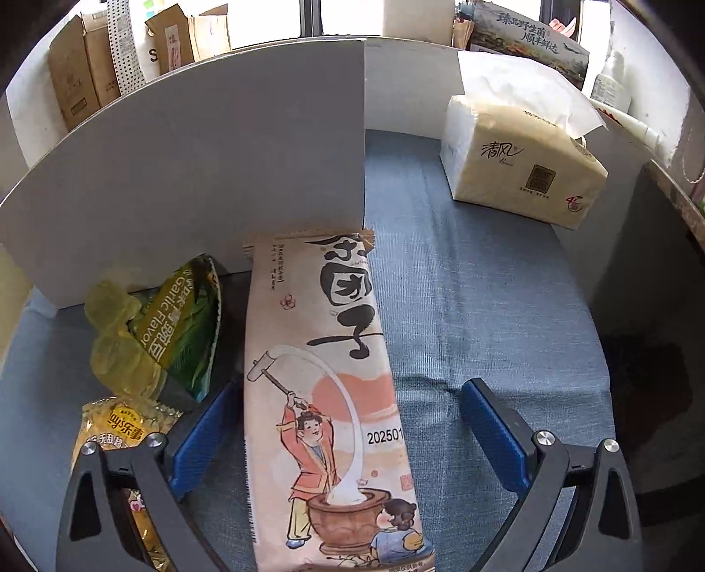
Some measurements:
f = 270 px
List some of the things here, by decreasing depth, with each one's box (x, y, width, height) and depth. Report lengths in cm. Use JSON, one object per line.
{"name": "tissue pack", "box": [440, 95, 167, 134], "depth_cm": 15.1}
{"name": "green snack bag", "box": [128, 254, 93, 148], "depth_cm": 10.2}
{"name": "pink snack package", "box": [244, 234, 190, 338], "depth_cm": 7.1}
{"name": "white tube", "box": [267, 345, 100, 161], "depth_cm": 6.9}

